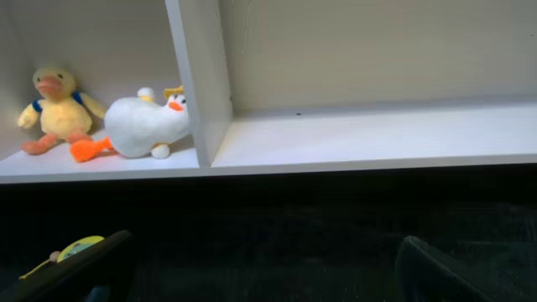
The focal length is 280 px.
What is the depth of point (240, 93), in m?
0.462
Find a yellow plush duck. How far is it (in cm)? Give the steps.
Location: (65, 118)
Opposite edges: (50, 148), (74, 80)
Size in pixels = sqrt((74 - 50)^2 + (148 - 80)^2) = 72 px
Physical size: about 11.0 cm
Depth = focal length * physical size / size in pixels = 280 * 11.0 / 72 = 42.8 cm
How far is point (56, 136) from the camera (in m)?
0.412
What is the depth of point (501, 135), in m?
0.330
